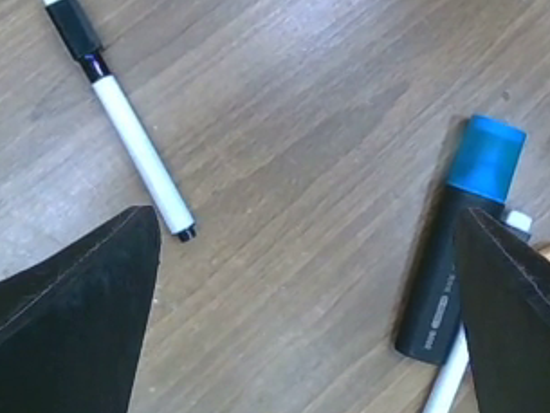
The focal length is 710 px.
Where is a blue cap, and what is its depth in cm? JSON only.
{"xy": [487, 154], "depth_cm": 29.6}
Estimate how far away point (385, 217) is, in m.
0.304
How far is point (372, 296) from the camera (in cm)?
30.2
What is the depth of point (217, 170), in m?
0.290
